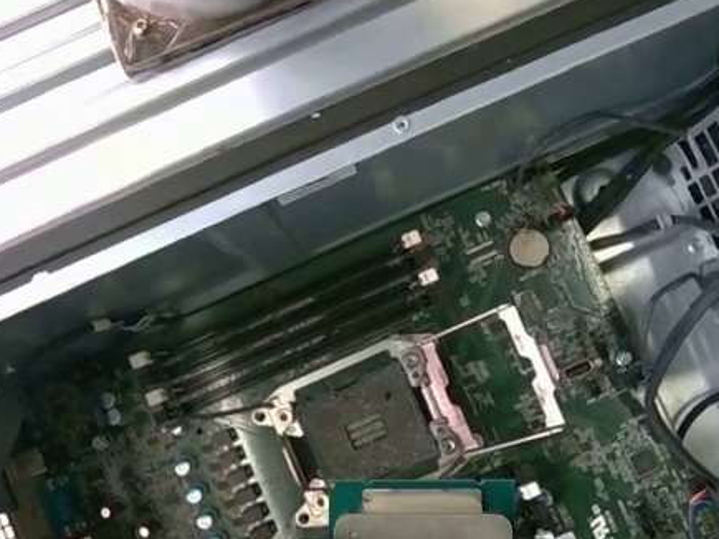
less depth (the cpu cover @ (x=496, y=382) vs the spot at (x=519, y=136)) ... spot at (x=519, y=136)
depth of the spot at (x=576, y=386) (centimetres) ... 32.5
the spot at (x=661, y=37) camera range (centimetres) ... 21.2
nearer to lens (the spot at (x=101, y=76) / the spot at (x=382, y=463)) ... spot at (x=382, y=463)
